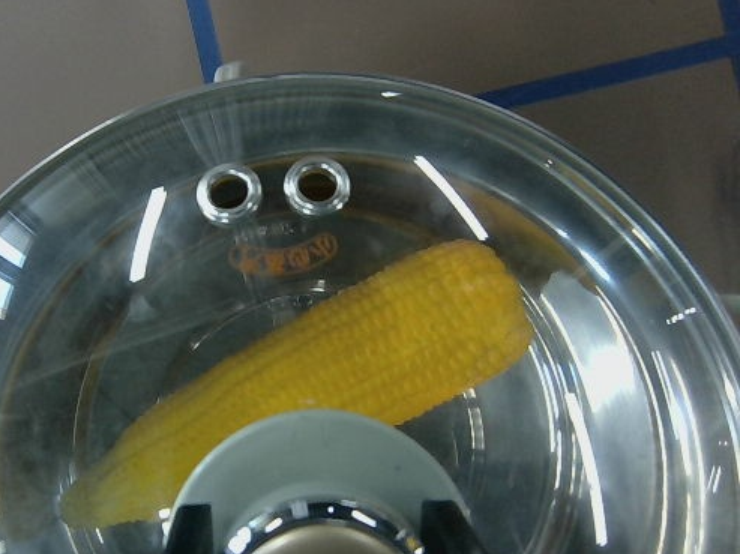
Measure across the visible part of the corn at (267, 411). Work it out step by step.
Actual span: about 17.2 cm
Edge pixels: (64, 517), (515, 282)
Span in the image = sqrt((515 - 64)^2 + (517 - 282)^2) = 509 px
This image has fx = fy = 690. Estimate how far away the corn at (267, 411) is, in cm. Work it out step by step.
Distance from the camera = focal length * actual span / span in the image = 690 * 17.2 / 509 = 23.3 cm
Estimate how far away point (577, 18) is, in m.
0.320
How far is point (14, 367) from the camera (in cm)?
21.1
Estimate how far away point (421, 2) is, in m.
0.322
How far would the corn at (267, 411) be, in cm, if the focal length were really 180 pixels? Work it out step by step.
Distance from the camera = focal length * actual span / span in the image = 180 * 17.2 / 509 = 6.1 cm
